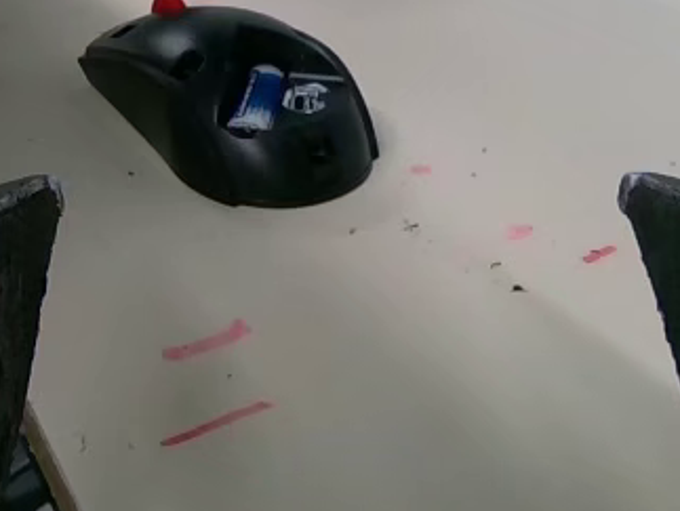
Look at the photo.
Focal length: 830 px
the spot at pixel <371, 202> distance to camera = 21.1 centimeters
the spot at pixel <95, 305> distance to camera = 17.0 centimeters
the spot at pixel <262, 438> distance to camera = 14.7 centimeters
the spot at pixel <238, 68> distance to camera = 22.5 centimeters
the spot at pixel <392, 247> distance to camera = 19.6 centimeters
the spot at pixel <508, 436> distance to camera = 15.1 centimeters
